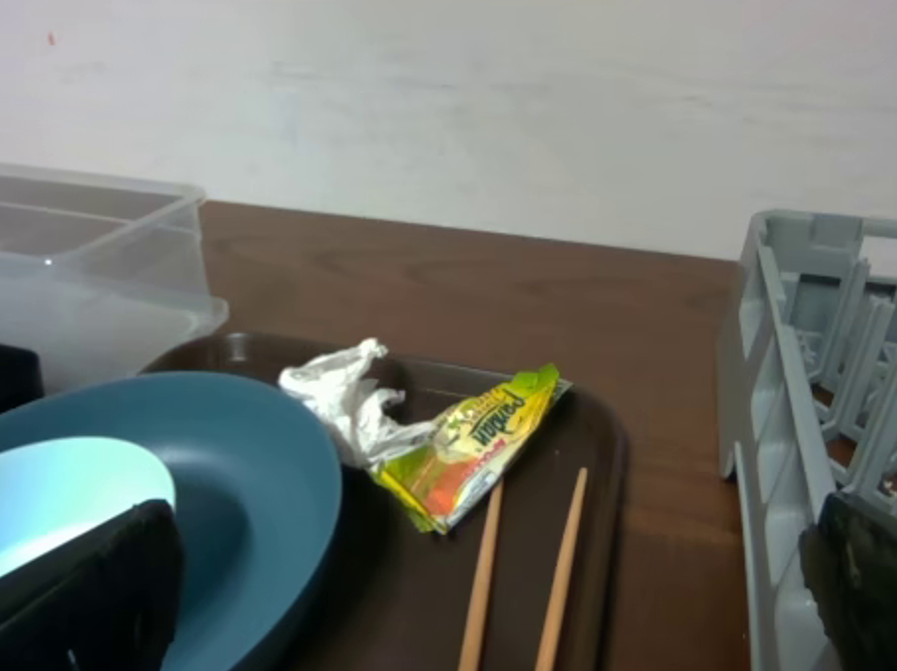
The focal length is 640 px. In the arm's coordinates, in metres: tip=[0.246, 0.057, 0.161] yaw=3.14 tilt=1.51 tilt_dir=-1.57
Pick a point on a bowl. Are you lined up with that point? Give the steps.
Bowl: at (40, 492)
Spot straight below the gripper: below the picture
Gap right in the picture ~ -0.205 m
Gap up in the picture ~ 0.149 m
Picture right, in the arm's axes = (cos(yaw), sin(yaw)) = (cos(3.14), sin(3.14)) = (-1.000, 0.002)
Picture up, in the arm's axes = (-sin(yaw), cos(yaw)) = (-0.002, -1.000)
Move = gap right * picture right + gap up * picture up = -0.205 * (-1.000, 0.002) + 0.149 * (-0.002, -1.000) = (0.205, -0.149) m
Target = tip + move = (0.246, 0.057) + (0.205, -0.149) = (0.451, -0.092) m
Distance to move = sqrt(0.205**2 + (-0.149)**2) = 0.253 m
Lined up (within 0.02 m)? 0.253 >= 0.02, so no
